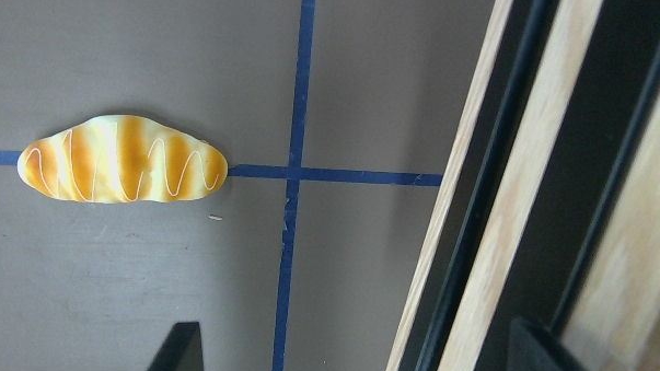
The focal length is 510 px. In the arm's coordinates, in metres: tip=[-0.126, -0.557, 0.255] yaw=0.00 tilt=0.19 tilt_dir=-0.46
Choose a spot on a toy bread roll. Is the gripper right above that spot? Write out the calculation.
Toy bread roll: pixel (114, 158)
Going straight down, the gripper lands at: (287, 173)
Error right in the picture ≈ -0.110 m
Error up in the picture ≈ 0.023 m
Picture right, in the arm's axes = (cos(yaw), sin(yaw)) = (cos(0.00), sin(0.00)) = (1.000, 0.000)
Picture up, in the arm's axes = (-sin(yaw), cos(yaw)) = (0.000, 1.000)
Move = error right * picture right + error up * picture up = -0.110 * (1.000, 0.000) + 0.023 * (0.000, 1.000) = (-0.110, 0.023) m
New position = tip + move = (-0.126, -0.557) + (-0.110, 0.023) = (-0.236, -0.534) m
Distance to move = sqrt((-0.110)^2 + 0.023^2) = 0.112 m
Lined up (within 0.02 m)? 0.112 >= 0.02, so no
